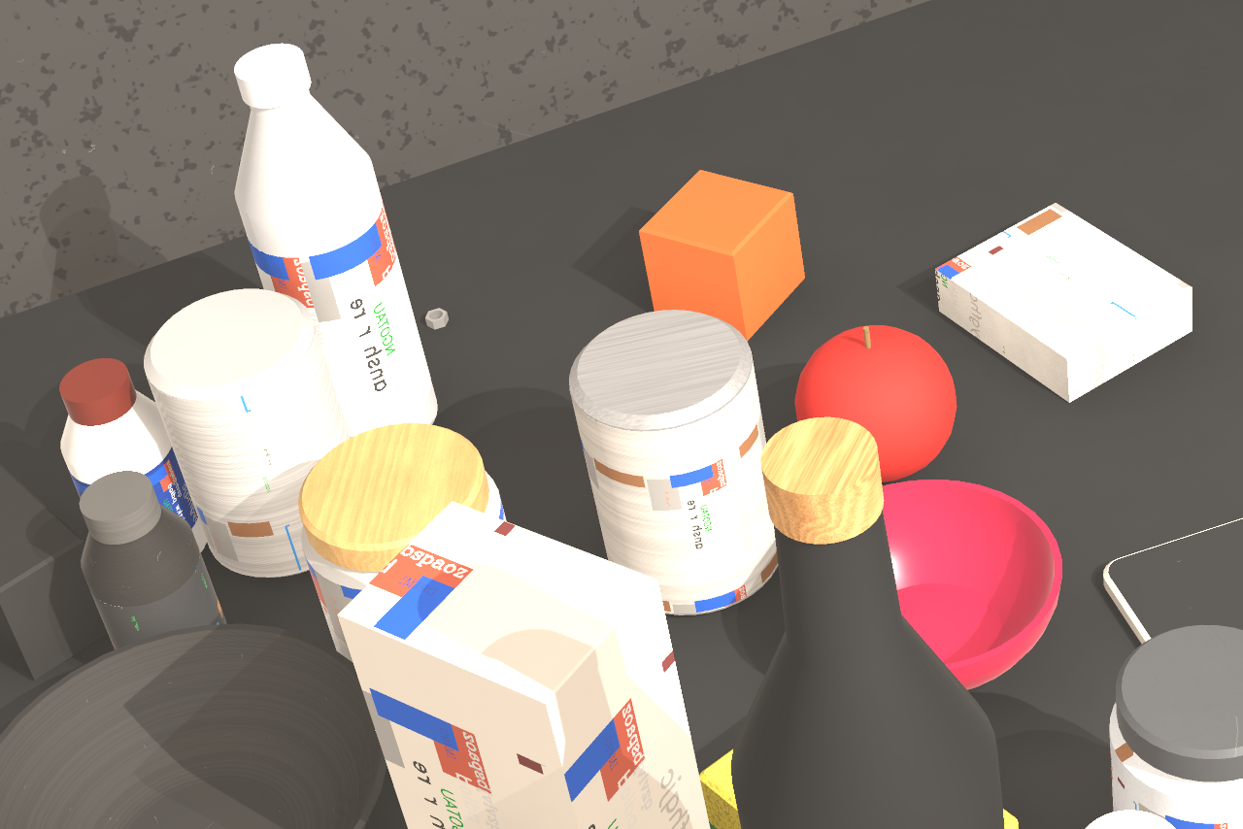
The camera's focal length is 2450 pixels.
Estimate depth: the bottle at <328, 242>. Measure in mm. Number only. 1053
Find the depth of the nut at <436, 318>. Measure in mm. Number only. 1205
What depth does the camera see the cube at <723, 250> at? Measure in mm. Number only. 1121
How far is the spot at pixel <110, 806> from the bottle at <328, 242>? Measure in mm. Number only. 255
